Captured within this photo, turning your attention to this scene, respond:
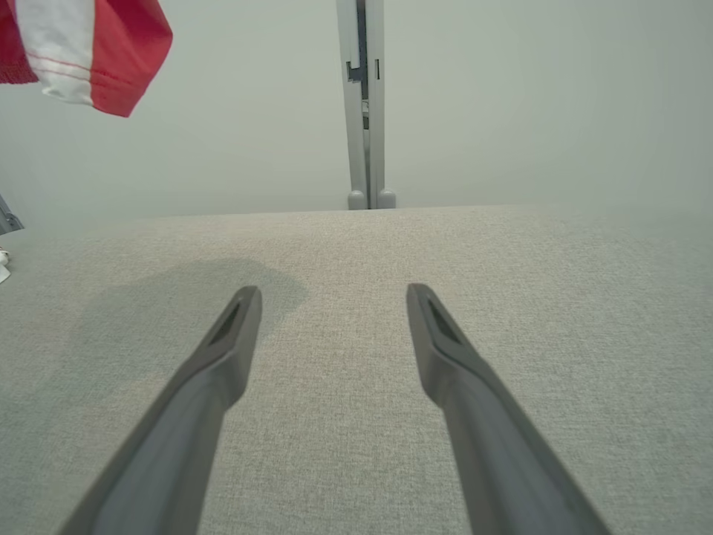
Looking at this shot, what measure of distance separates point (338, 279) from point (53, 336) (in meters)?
0.271

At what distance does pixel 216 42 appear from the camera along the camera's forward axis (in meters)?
0.691

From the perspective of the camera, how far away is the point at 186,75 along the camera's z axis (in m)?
0.727

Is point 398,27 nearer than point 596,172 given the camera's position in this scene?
Yes

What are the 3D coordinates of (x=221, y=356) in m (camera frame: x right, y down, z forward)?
(-0.030, 0.020, 0.079)

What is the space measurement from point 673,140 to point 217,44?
92.6cm

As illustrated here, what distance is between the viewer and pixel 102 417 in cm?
24.1

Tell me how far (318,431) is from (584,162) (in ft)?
2.692

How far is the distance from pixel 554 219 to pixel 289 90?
1.853 ft

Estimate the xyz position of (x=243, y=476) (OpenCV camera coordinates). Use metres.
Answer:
(-0.067, 0.125, 0.210)

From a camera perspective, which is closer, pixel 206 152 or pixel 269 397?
pixel 269 397

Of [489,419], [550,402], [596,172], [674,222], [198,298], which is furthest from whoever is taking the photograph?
[596,172]

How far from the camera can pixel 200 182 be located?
863 mm

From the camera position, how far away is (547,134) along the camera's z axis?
2.528 ft

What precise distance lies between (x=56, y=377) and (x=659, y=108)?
3.340 feet

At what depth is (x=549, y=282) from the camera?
1.113 ft

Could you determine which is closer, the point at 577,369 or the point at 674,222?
the point at 577,369

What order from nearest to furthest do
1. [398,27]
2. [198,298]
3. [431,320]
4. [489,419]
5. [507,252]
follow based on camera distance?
1. [489,419]
2. [431,320]
3. [198,298]
4. [507,252]
5. [398,27]

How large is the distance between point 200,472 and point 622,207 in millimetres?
546

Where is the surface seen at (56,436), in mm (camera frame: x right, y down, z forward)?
(-210, 119, 231)

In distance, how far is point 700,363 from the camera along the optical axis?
26.5cm

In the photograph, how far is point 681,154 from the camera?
77.5 cm

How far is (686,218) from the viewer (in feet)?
1.442
